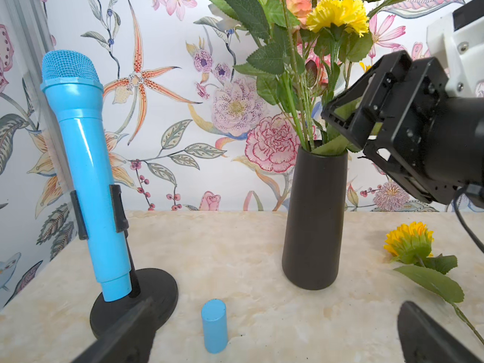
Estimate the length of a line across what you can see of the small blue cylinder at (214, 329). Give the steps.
Real size ≈ 6.5 cm
Edge pixels: (213, 299), (216, 353)
Size in the image = sqrt((216 - 213)^2 + (353 - 299)^2) = 54 px
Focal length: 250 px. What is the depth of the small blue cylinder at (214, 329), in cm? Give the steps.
Distance = focal length * real size / size in the image = 250 * 6.5 / 54 = 30.1 cm
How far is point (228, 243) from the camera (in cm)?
48.8
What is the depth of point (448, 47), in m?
0.192
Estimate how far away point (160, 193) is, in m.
0.589
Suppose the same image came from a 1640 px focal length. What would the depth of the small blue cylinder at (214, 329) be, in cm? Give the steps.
Distance = focal length * real size / size in the image = 1640 * 6.5 / 54 = 197.4 cm
